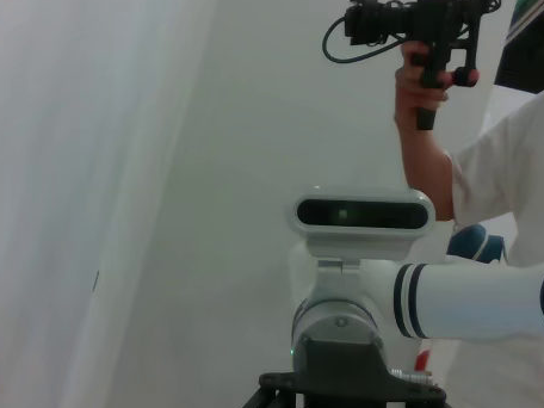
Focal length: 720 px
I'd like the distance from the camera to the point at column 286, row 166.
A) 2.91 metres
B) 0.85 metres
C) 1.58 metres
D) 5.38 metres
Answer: C
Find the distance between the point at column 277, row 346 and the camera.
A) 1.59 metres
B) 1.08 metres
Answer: A
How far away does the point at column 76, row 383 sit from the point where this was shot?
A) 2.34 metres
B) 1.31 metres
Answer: B
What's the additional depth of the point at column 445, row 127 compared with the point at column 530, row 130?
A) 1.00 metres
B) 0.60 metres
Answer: B
